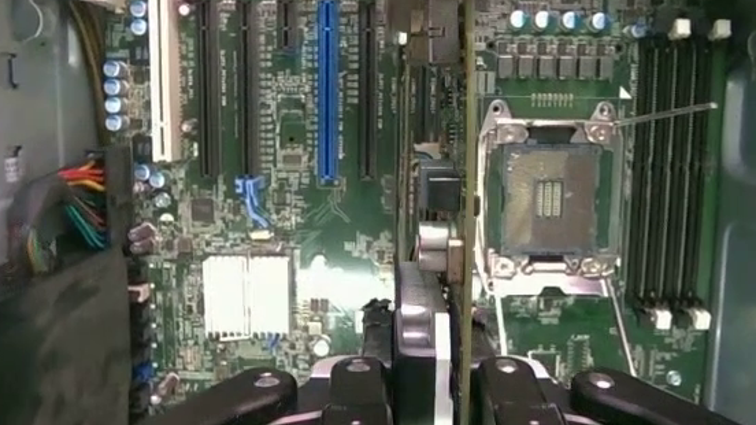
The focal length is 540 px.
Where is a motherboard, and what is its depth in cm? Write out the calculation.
Location: (262, 117)
Opposite edges: (134, 151), (716, 150)
Size in the image = sqrt((716 - 134)^2 + (151 - 150)^2) = 582 px
Real size: about 30.4 cm
Distance from the camera = focal length * real size / size in the image = 540 * 30.4 / 582 = 28.2 cm
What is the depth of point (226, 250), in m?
0.285
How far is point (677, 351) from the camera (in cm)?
29.4
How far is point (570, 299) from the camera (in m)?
0.289
